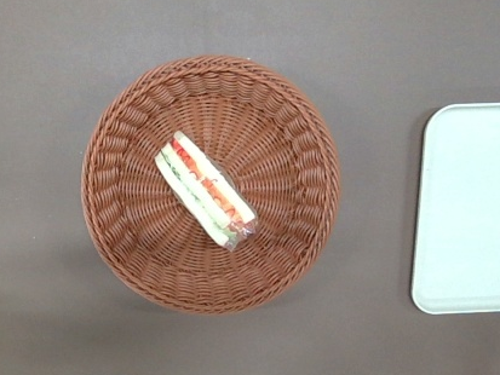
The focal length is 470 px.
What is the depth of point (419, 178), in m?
0.580
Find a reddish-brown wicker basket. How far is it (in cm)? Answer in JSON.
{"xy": [131, 200], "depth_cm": 57.9}
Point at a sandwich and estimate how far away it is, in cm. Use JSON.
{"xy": [205, 191], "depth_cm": 49.3}
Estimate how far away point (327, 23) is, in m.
0.538
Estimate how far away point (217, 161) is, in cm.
55.4
